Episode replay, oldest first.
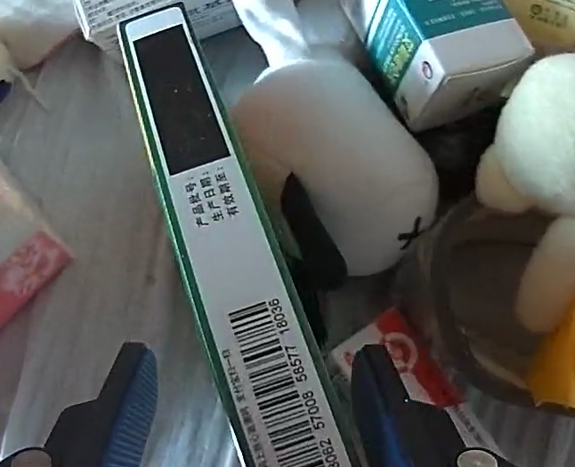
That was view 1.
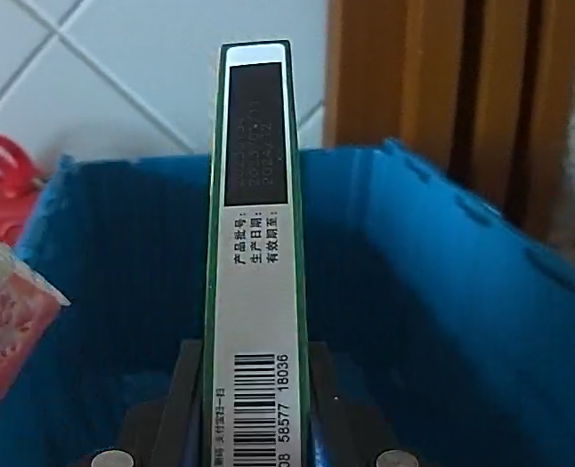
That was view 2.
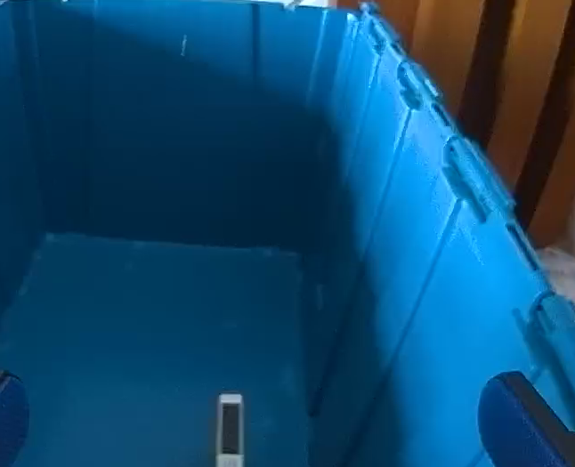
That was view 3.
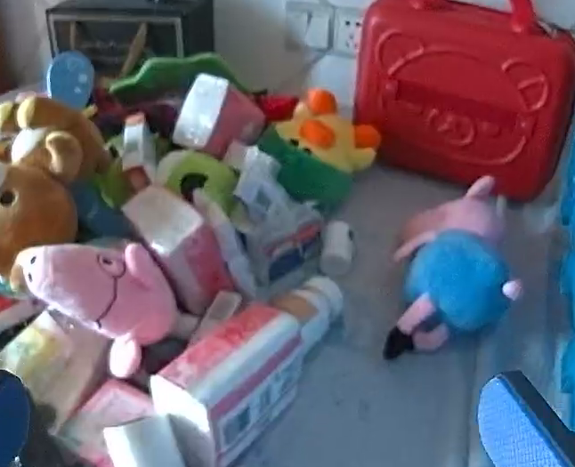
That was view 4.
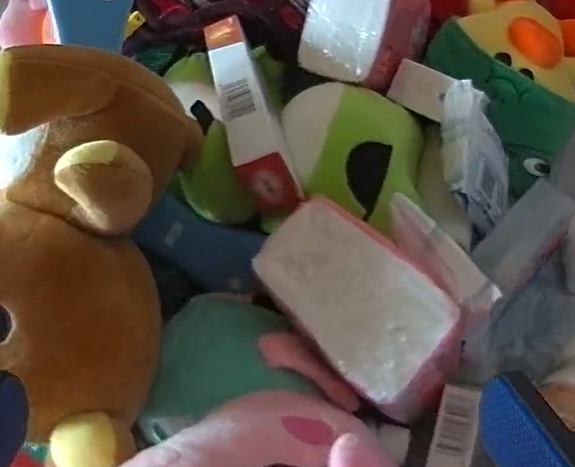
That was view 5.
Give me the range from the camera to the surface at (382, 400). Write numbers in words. nineteen centimetres
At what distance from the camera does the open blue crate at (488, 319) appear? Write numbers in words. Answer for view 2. forty-five centimetres
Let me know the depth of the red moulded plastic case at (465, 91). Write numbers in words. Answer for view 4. sixty-four centimetres
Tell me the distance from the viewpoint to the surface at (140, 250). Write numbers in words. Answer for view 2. sixty-three centimetres
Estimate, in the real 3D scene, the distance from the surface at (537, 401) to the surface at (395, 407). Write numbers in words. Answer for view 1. six centimetres
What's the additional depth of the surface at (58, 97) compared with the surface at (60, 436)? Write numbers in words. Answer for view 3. twelve centimetres
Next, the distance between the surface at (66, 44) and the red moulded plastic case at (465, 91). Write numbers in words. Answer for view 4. sixty-five centimetres
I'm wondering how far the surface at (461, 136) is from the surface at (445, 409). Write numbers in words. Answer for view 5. fourteen centimetres
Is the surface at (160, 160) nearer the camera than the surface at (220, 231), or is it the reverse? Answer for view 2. the surface at (220, 231)
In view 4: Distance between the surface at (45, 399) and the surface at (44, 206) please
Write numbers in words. sixteen centimetres
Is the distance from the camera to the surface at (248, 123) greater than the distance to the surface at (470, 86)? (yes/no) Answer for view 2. no
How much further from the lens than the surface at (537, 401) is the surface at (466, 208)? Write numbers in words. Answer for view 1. two centimetres
